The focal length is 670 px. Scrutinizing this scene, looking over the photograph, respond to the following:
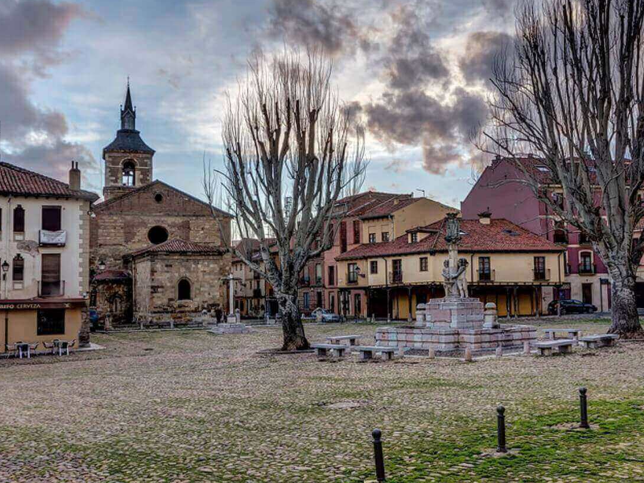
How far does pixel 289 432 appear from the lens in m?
10.3

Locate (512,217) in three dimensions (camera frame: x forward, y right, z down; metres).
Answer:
(57.96, 16.09, -2.01)

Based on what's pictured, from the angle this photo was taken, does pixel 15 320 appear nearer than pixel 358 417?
No

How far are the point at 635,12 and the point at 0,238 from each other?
27256mm

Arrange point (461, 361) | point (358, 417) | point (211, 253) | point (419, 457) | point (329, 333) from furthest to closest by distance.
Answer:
point (211, 253)
point (329, 333)
point (461, 361)
point (358, 417)
point (419, 457)

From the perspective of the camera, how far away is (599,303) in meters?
56.1

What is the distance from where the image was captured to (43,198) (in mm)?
30404

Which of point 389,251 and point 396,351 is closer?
point 396,351

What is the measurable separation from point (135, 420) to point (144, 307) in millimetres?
37849

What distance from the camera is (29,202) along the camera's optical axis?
30095 mm

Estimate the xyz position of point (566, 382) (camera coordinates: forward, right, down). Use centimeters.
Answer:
(1472, 522, 302)

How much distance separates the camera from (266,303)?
59.4 m

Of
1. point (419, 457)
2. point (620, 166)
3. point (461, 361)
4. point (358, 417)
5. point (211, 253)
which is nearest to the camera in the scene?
point (419, 457)

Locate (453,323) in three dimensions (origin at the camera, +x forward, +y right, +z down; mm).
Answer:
(23857, 4575, 2875)

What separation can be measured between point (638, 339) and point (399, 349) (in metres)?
9.36

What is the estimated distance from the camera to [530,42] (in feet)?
88.5

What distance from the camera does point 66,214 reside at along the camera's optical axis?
3104 cm

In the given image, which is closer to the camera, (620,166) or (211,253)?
(620,166)

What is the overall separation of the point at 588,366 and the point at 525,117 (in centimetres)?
1309

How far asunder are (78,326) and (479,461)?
26.2 metres

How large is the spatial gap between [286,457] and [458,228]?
1811 cm

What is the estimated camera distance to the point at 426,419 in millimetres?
10942

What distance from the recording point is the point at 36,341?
29694 mm
